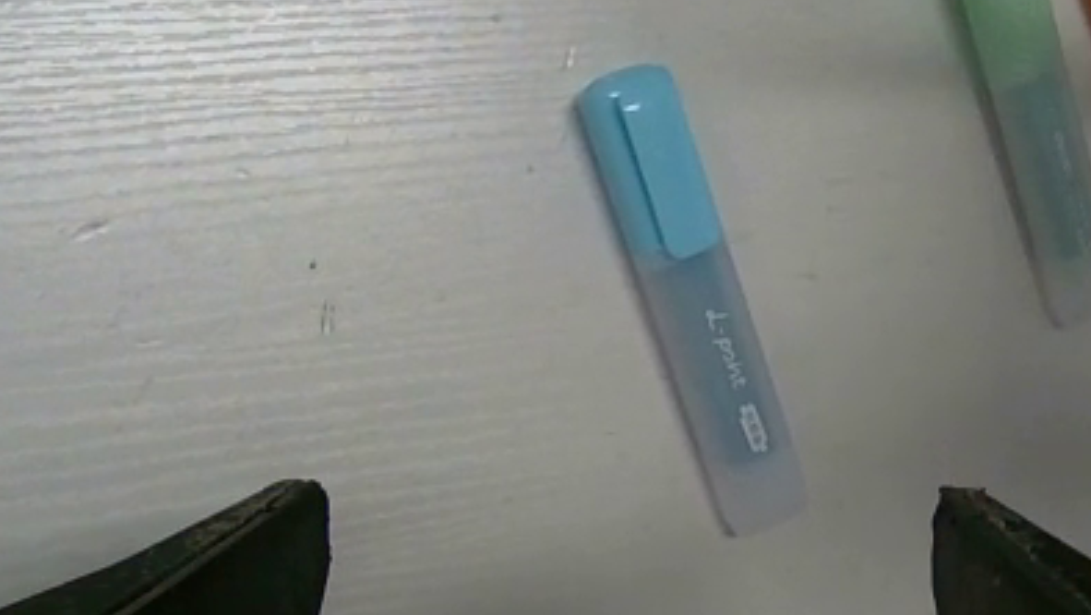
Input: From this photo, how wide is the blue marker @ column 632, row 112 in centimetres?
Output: 2.3 cm.
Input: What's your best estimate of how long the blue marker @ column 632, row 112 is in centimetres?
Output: 11.7 cm.
